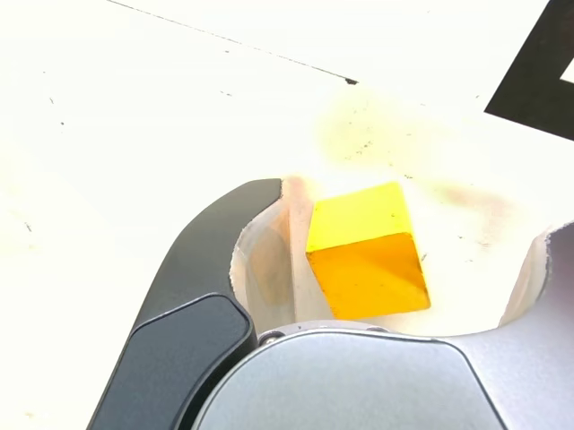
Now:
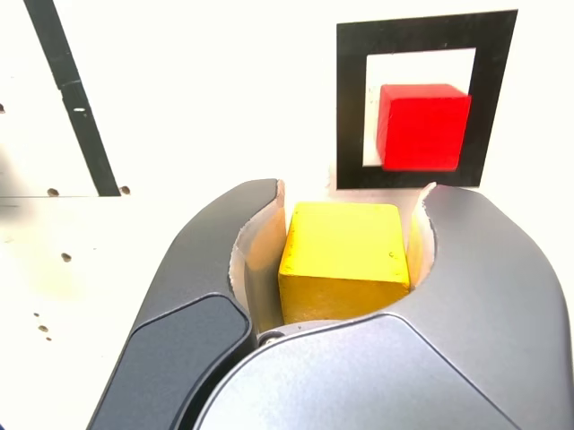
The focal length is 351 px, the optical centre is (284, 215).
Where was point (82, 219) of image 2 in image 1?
out of view
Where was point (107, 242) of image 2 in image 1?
[23, 78]
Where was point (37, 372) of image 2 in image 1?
out of view
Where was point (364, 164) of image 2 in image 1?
[563, 77]
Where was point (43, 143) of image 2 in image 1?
out of view
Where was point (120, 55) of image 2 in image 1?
out of view
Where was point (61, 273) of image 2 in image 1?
out of view
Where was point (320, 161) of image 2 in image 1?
[488, 43]
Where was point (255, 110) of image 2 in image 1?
out of view
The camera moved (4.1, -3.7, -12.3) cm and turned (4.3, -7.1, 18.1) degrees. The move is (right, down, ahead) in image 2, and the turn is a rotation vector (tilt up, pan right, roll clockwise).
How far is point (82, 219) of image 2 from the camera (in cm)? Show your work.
Same point in image 1: out of view, so can't triangulate
Depth by eye ~ 29.4 cm
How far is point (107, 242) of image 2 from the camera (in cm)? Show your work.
Same point in image 1: (23, 78)
Lens distortion: small
With the camera's turn undone = (23, 78) rotated by (-4.3, 7.1, -18.1) degrees = (66, 189)
Disparity in y = 189 - 242 = -53 px
Pixels from centre = 189 - 215 = -26 px
Depth = (focal length * move down - pixels from centre * move ahead) / disparity = (351 * (-3.7) - (-26) * (-12.3)) / (-53) = (-1298.7 - 319.8) / (-53) = -1618.5 / (-53) = 30.5 cm
